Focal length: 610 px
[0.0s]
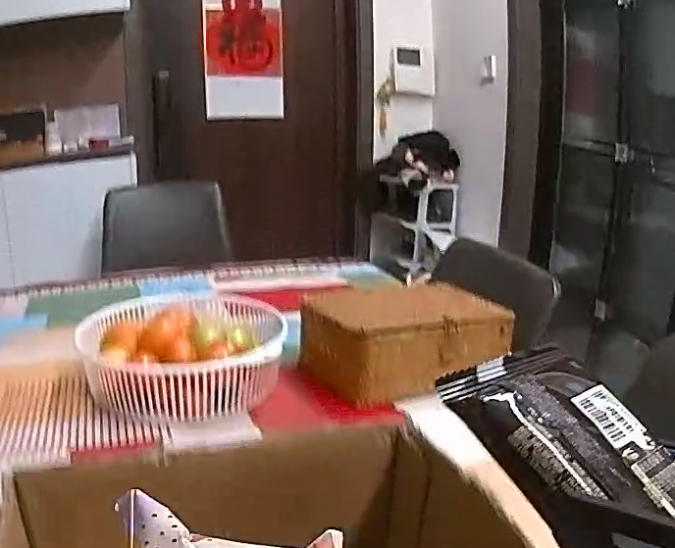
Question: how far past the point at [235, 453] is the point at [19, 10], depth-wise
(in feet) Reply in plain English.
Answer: The point at [19, 10] sits deeper in the scene than the point at [235, 453], by 4.5 ft.

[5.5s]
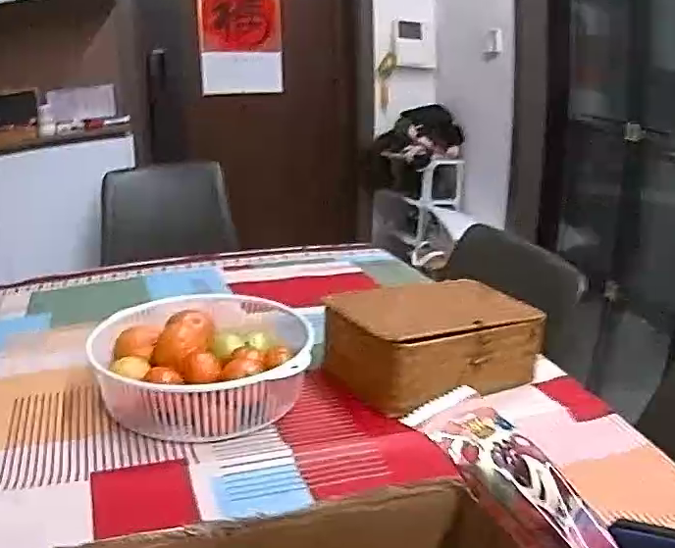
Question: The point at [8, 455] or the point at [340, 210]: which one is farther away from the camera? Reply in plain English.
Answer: Of the point at [8, 455] and the point at [340, 210], the one sitting further away is the point at [340, 210].

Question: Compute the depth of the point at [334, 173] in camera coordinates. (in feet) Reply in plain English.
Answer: Looking through the camera, the point at [334, 173] is about 8.8 ft away.

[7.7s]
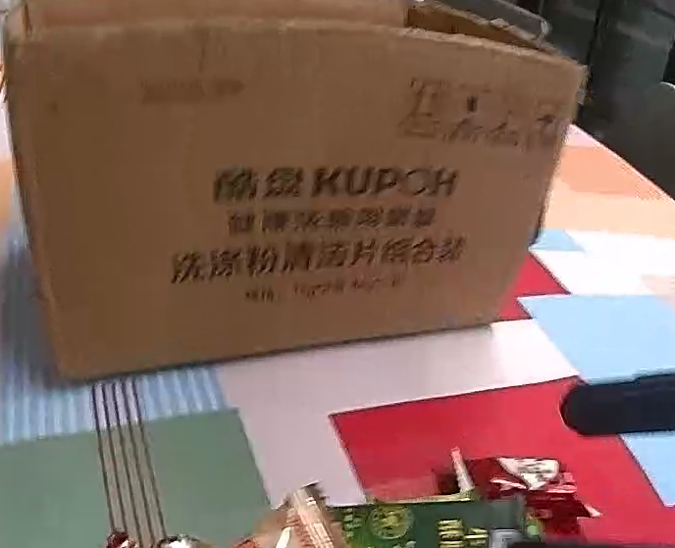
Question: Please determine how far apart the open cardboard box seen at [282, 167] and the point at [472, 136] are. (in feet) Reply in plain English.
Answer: The distance from the open cardboard box seen at [282, 167] to the point at [472, 136] is 0.3 ft.

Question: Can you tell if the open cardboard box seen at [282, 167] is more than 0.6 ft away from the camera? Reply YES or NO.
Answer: YES

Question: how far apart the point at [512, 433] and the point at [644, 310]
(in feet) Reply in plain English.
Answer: Between the point at [512, 433] and the point at [644, 310], the distance is 0.6 ft.

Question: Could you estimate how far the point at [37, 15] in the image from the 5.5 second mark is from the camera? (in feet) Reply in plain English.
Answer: The point at [37, 15] in the image from the 5.5 second mark is at a depth of 6.2 ft.

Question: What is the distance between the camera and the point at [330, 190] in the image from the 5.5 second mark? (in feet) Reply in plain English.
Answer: The point at [330, 190] in the image from the 5.5 second mark lies at roughly 8.9 ft from the camera.

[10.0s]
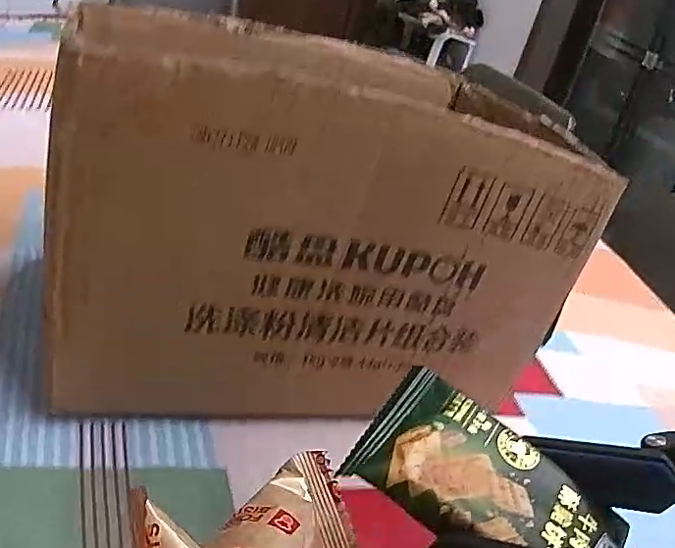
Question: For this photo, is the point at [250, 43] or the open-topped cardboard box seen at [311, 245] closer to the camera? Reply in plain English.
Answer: Measured from the camera, the closer of the point at [250, 43] and the open-topped cardboard box seen at [311, 245] is the open-topped cardboard box seen at [311, 245].

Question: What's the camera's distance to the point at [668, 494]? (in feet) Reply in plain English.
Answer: Along the camera's viewing axis, the point at [668, 494] is 0.5 ft out.

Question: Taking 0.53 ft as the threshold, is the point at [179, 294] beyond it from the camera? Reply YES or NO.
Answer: YES

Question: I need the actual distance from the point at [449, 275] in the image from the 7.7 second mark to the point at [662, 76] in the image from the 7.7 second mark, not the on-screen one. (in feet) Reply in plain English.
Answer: Measured point to point, the point at [449, 275] in the image from the 7.7 second mark and the point at [662, 76] in the image from the 7.7 second mark are 5.3 ft apart.

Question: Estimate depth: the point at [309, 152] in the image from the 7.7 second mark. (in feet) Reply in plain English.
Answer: In camera coordinates, the point at [309, 152] in the image from the 7.7 second mark has a depth of 0.7 ft.

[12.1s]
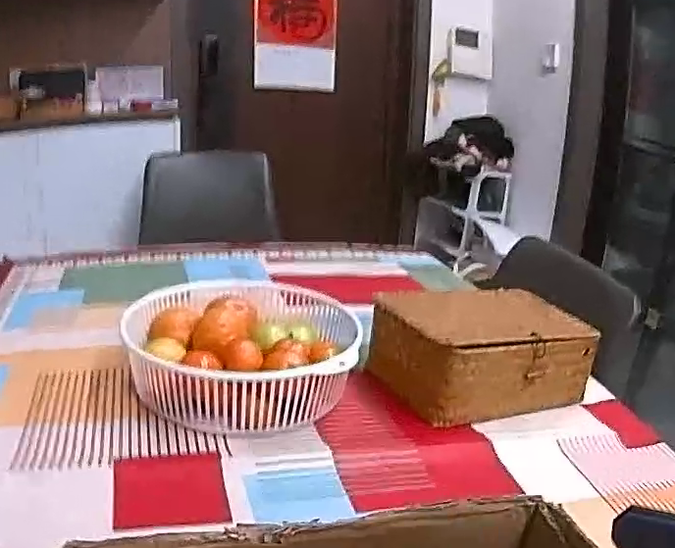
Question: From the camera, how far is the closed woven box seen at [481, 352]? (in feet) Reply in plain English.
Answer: Seen from the camera, the closed woven box seen at [481, 352] lies at a depth of 2.0 ft.

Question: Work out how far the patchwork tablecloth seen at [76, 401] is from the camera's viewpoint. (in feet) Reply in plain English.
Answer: The camera sees the patchwork tablecloth seen at [76, 401] at a depth of 1.9 ft.

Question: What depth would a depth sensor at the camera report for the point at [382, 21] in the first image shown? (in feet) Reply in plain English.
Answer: The point at [382, 21] in the first image shown has a depth from the camera of 8.0 ft.

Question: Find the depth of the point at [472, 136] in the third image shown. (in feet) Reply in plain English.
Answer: The distance from the camera to the point at [472, 136] in the third image shown comes out to 0.8 ft.

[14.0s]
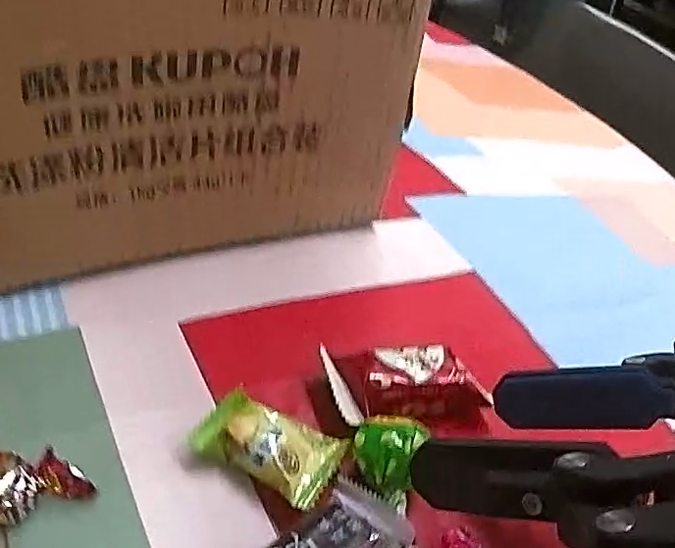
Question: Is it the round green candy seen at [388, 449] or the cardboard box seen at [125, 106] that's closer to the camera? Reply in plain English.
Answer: Between the round green candy seen at [388, 449] and the cardboard box seen at [125, 106], the one closer to the camera is the round green candy.

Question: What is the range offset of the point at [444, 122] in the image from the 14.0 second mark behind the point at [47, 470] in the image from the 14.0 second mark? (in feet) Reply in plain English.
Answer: Relative to the camera, the point at [444, 122] in the image from the 14.0 second mark is deeper than the point at [47, 470] in the image from the 14.0 second mark by 1.0 ft.

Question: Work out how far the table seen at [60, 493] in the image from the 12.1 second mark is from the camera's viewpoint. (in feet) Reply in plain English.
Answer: Judging by eye, the table seen at [60, 493] in the image from the 12.1 second mark is 1.4 ft from the camera.

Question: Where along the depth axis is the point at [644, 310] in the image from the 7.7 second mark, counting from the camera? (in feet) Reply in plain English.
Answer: The distance from the camera to the point at [644, 310] in the image from the 7.7 second mark comes out to 1.3 ft.

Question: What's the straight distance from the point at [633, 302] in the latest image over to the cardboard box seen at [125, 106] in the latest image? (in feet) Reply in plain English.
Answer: The cardboard box seen at [125, 106] in the latest image lies at a distance from the point at [633, 302] in the latest image of about 0.9 ft.

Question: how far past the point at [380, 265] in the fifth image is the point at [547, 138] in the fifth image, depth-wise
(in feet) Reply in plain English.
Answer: Along the viewing axis, the point at [547, 138] in the fifth image lies beyond the point at [380, 265] in the fifth image by 3.0 ft.

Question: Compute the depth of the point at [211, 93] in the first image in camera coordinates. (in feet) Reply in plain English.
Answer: The range from the camera to the point at [211, 93] in the first image is 8.1 ft.

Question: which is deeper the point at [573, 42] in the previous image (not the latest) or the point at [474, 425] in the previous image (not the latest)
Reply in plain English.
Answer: Depth comparison of the point at [573, 42] in the previous image (not the latest) and the point at [474, 425] in the previous image (not the latest): the farther is the point at [573, 42] in the previous image (not the latest).

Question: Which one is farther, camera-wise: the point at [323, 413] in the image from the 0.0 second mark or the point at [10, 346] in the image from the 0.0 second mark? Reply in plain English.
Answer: Measured from the camera, the farther of the point at [323, 413] in the image from the 0.0 second mark and the point at [10, 346] in the image from the 0.0 second mark is the point at [10, 346] in the image from the 0.0 second mark.

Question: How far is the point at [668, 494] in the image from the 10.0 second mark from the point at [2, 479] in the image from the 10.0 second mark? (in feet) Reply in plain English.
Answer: The 3D distance between the point at [668, 494] in the image from the 10.0 second mark and the point at [2, 479] in the image from the 10.0 second mark comes to 0.8 ft.

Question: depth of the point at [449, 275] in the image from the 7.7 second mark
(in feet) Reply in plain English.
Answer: Measured from the camera, the point at [449, 275] in the image from the 7.7 second mark is 0.9 ft away.

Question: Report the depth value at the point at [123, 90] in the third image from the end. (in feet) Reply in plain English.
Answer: The picture puts the point at [123, 90] in the third image from the end at a depth of 0.5 ft.

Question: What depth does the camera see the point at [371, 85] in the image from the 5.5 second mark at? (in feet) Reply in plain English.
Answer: In camera coordinates, the point at [371, 85] in the image from the 5.5 second mark has a depth of 8.0 ft.

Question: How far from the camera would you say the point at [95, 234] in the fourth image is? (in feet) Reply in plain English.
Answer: The point at [95, 234] in the fourth image lies at roughly 0.6 ft from the camera.

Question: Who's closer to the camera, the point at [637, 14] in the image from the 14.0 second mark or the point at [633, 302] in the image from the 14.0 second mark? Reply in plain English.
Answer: Comparing the point at [637, 14] in the image from the 14.0 second mark and the point at [633, 302] in the image from the 14.0 second mark, the smaller distance from the camera belongs to the point at [633, 302] in the image from the 14.0 second mark.

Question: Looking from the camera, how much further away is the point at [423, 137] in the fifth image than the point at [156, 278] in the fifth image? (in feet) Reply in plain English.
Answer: From the viewpoint, the point at [423, 137] in the fifth image is farther than the point at [156, 278] in the fifth image by approximately 4.8 ft.

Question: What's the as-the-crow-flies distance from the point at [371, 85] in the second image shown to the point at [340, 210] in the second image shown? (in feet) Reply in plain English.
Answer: Going straight from the point at [371, 85] in the second image shown to the point at [340, 210] in the second image shown covers 2.0 ft.

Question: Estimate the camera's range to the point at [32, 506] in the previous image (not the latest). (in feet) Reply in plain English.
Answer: Judging by eye, the point at [32, 506] in the previous image (not the latest) is 1.4 ft from the camera.

